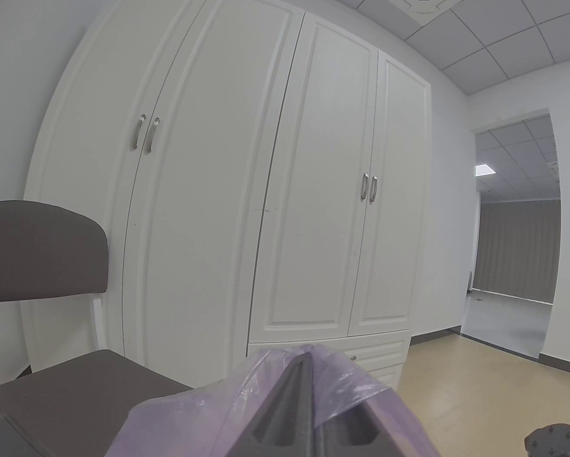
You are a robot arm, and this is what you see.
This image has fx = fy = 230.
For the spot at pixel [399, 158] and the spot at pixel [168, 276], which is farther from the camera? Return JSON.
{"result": "spot at pixel [399, 158]"}
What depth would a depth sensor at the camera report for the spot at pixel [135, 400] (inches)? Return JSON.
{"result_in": 13.4}
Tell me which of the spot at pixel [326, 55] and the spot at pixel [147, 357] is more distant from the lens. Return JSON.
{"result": "spot at pixel [326, 55]"}
